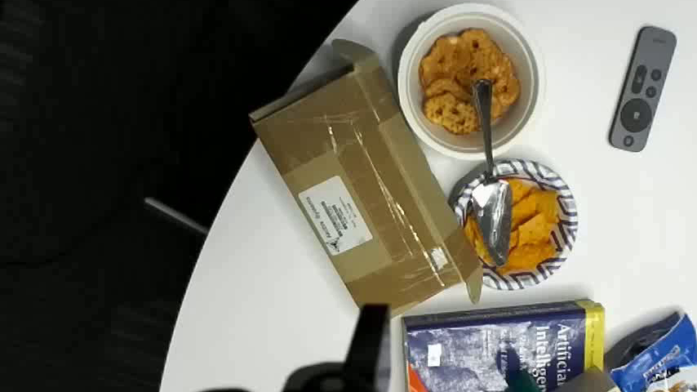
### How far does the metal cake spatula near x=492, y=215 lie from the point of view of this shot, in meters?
0.690 meters, roughly.

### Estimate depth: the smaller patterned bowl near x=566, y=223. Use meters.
That's 0.703 meters.

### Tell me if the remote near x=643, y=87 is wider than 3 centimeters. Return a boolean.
True

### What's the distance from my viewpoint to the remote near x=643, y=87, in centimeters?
68.9 centimeters.

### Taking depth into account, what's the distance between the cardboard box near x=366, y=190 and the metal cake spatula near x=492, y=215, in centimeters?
Best guess: 15.5 centimeters.

